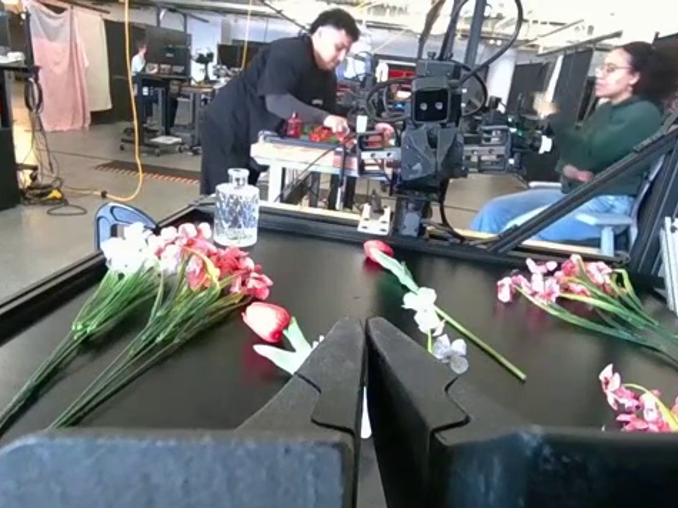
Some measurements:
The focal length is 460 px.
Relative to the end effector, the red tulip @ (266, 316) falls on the left.
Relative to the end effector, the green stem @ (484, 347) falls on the right.
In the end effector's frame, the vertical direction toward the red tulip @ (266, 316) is down.
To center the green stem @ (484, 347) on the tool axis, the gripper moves 6.0 inches right and 7.4 inches down.
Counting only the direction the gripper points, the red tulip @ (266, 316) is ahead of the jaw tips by 11.7 inches.
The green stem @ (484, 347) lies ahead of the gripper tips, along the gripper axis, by 12.5 inches.
